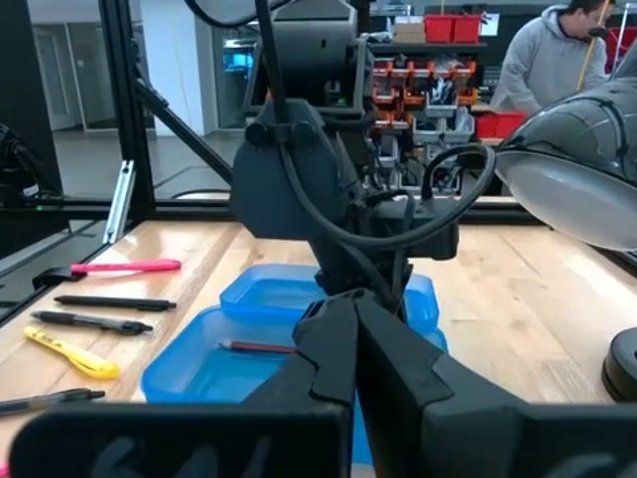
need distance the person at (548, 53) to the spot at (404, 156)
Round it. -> 0.8m.
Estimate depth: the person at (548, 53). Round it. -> 1.8m.
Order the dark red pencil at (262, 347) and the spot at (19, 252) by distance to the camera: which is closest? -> The dark red pencil at (262, 347).
